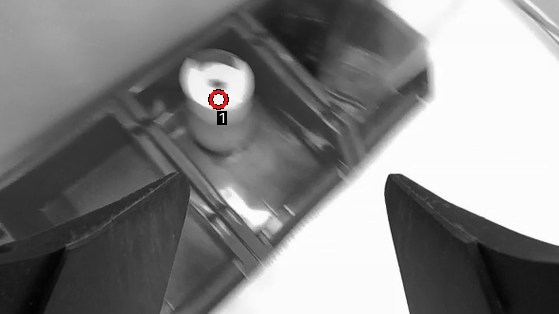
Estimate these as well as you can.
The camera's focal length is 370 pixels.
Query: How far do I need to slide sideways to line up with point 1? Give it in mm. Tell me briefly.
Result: That's 54 millimeters left.
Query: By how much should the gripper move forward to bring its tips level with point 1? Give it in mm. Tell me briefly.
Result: About 108 millimeters, forward only.
